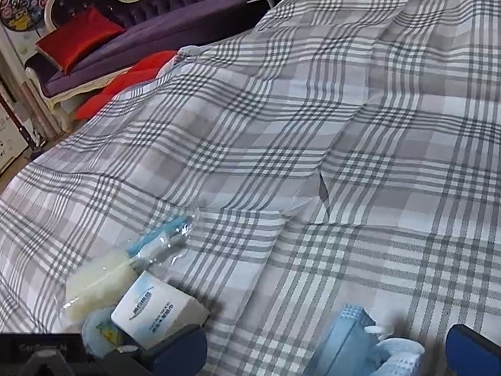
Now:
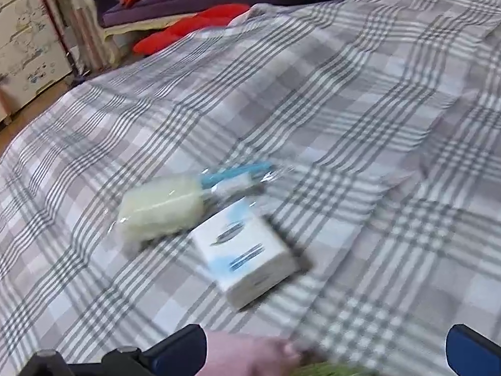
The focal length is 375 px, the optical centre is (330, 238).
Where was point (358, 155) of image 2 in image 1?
[262, 191]
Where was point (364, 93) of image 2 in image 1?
[270, 123]
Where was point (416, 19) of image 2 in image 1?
[311, 35]
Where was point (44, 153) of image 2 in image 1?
[2, 240]
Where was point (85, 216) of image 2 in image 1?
[41, 296]
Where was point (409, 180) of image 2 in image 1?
[308, 206]
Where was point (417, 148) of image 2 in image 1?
[316, 171]
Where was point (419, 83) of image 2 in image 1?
[323, 99]
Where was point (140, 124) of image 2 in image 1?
[74, 200]
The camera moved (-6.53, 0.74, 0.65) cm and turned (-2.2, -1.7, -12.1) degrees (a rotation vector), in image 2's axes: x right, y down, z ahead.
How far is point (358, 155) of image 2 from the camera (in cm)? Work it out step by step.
Same point in image 1: (262, 191)
Lens distortion: small
Corrected for the turn = (262, 191) rotated by (2.2, 1.7, 12.1) degrees = (286, 165)
Disparity in x = 286 − 358 = -72 px
Pixels from centre = 286 − 330 = -44 px
Depth = (focal length × move right − pixels from centre × move ahead) ÷ disparity = (375 × (-6.53) − (-44) × 0.65) ÷ (-72) = (-2448.75 − (-28.6)) ÷ (-72) = -2420.15 ÷ (-72) = 33.6 cm
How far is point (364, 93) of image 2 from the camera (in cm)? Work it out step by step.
Same point in image 1: (270, 123)
Lens distortion: too large to triangulate
Estimated depth ≈ 40.6 cm
